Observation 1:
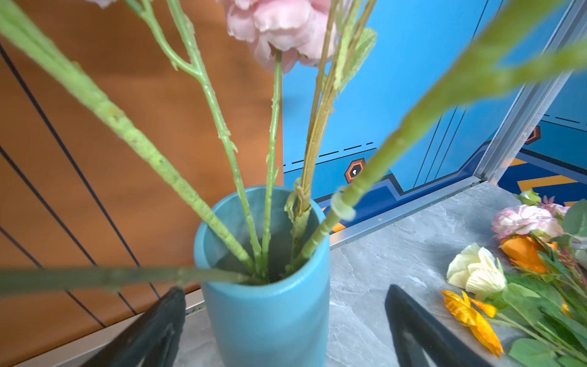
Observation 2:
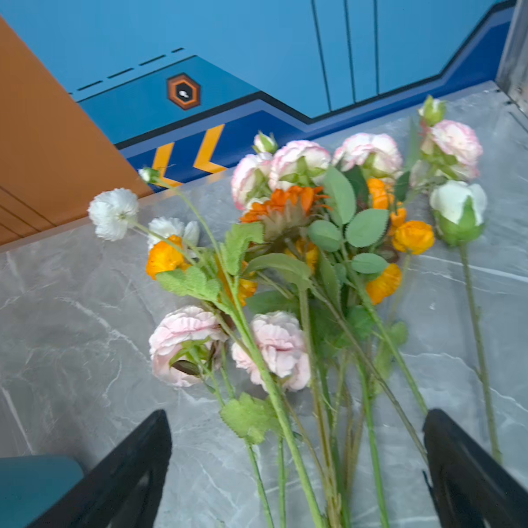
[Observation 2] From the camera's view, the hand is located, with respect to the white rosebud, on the right.
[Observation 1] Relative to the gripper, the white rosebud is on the right.
